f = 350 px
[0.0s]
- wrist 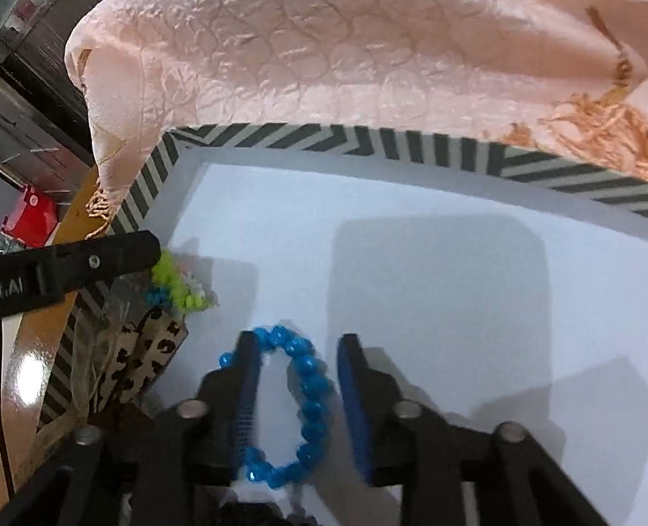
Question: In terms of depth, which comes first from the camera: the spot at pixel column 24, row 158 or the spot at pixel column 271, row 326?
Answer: The spot at pixel column 271, row 326

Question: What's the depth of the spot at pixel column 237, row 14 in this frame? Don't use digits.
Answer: Sixteen centimetres

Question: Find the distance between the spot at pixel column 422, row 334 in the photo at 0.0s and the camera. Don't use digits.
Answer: Thirteen centimetres

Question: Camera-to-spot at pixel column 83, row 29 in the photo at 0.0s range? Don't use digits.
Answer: Twenty-one centimetres

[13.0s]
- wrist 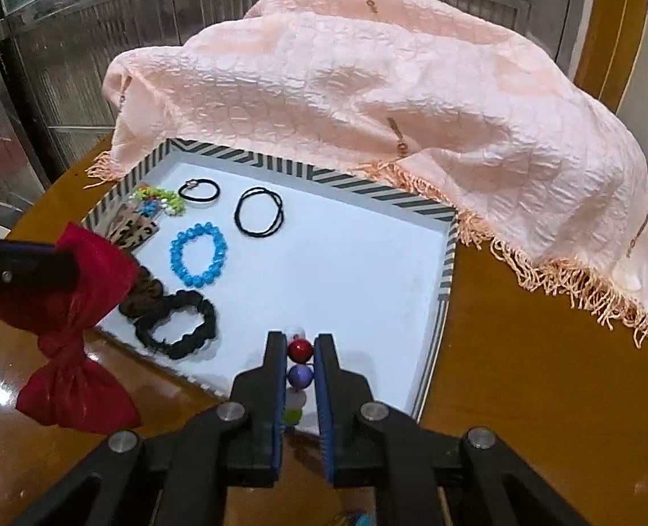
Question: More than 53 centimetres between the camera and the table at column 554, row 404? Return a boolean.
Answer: False

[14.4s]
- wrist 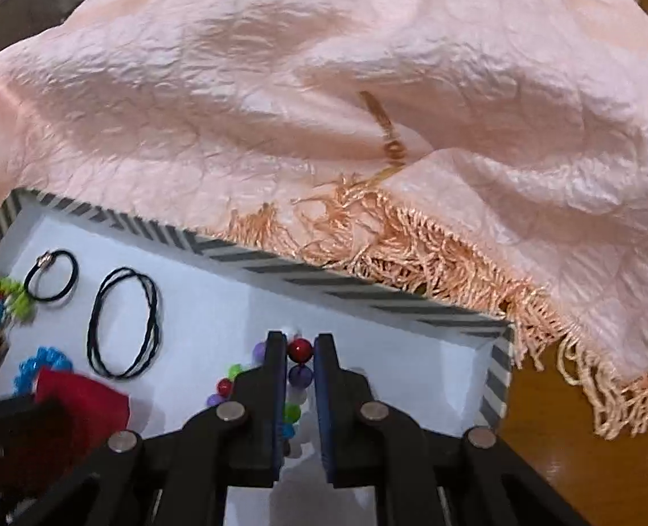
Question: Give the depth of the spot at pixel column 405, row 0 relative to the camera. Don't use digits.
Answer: Seventeen centimetres

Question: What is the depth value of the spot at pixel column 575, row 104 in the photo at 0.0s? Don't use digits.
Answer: Fourteen centimetres

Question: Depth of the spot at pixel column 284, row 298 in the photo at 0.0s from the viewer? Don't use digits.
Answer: Sixteen centimetres

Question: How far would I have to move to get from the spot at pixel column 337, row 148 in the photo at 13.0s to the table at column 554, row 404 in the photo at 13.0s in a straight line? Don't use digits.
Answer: Thirty-six centimetres

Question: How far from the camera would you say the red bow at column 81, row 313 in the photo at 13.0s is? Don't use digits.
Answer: Fourteen centimetres

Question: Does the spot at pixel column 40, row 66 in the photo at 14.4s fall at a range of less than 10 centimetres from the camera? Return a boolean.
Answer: False

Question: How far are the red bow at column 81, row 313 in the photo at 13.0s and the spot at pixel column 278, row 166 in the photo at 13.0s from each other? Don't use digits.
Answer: Twenty-five centimetres

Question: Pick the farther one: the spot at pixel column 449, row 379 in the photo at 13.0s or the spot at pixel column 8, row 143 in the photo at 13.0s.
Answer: The spot at pixel column 8, row 143 in the photo at 13.0s

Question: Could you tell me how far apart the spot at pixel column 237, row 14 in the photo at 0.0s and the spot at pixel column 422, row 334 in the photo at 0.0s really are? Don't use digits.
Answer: Twenty centimetres

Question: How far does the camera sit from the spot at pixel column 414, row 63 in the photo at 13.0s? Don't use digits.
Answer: Thirty-eight centimetres

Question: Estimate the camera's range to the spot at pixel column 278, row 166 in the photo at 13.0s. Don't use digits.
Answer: Thirty-five centimetres

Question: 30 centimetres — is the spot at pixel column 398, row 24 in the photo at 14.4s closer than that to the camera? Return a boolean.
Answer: True

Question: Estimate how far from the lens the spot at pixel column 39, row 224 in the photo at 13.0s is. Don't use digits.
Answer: Thirty-three centimetres

